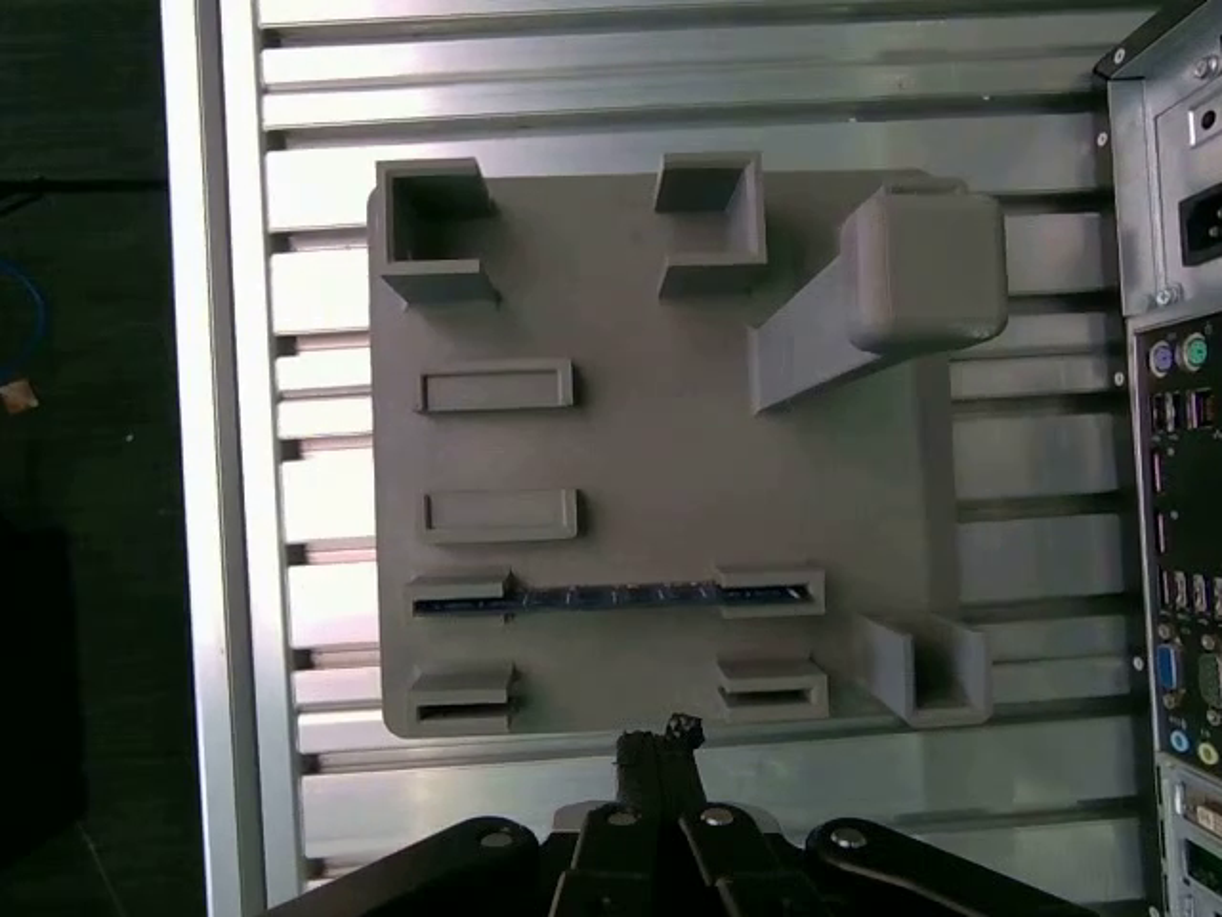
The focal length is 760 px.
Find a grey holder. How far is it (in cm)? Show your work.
Pixel: (913, 285)
Edge pixels: (848, 218), (893, 361)
Apparent span = √((893 - 848)² + (361 - 218)²) = 150 px
True span ≈ 3.0 cm
Distance = focal length · true span / apparent span = 760 · 3.0 / 150 = 15.2 cm
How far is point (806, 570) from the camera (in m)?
0.265
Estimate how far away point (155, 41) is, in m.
1.139
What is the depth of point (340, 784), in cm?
28.4
